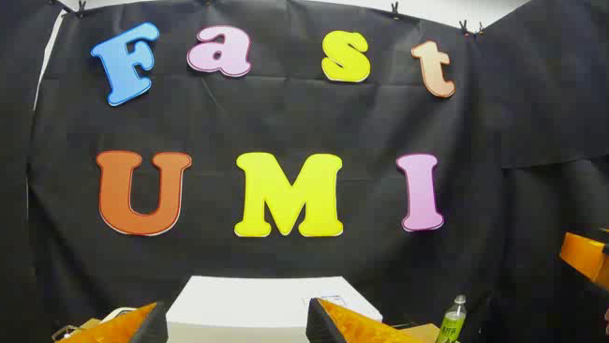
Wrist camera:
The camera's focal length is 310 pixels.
Point x=392, y=226 is at a depth of 93cm.
Point x=136, y=304 is at a depth of 73cm.
Point x=336, y=224 is at a depth of 90cm.
Point x=183, y=155 is at a depth of 84cm.
Point x=380, y=254 is at a depth of 91cm.
Point x=262, y=48 is at a depth of 94cm.
Point x=183, y=155 lies at a distance from point x=136, y=304 of about 56cm.
